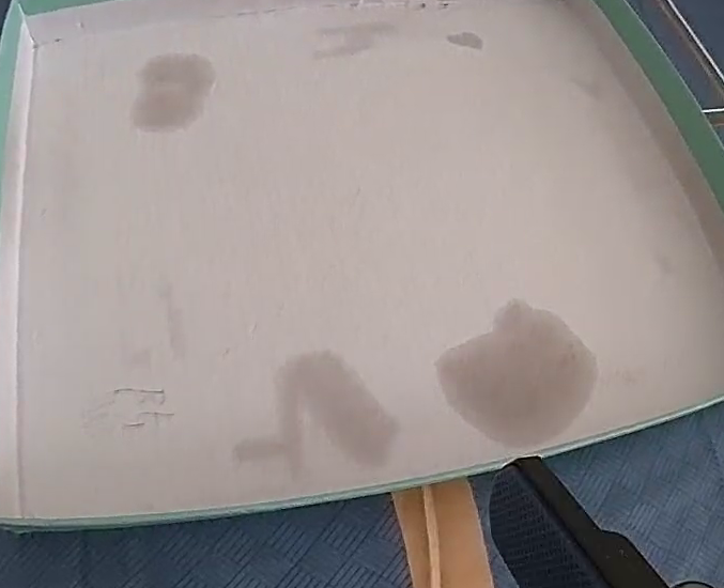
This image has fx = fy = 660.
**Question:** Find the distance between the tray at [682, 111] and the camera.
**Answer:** About 10.4 inches.

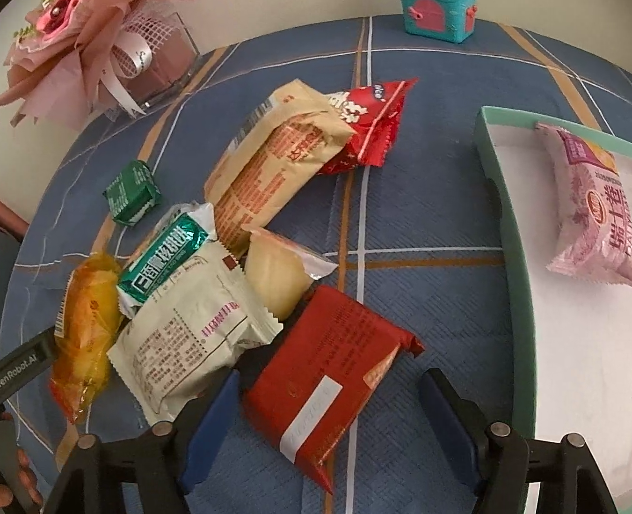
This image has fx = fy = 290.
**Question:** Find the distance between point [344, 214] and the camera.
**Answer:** About 6.1 inches.

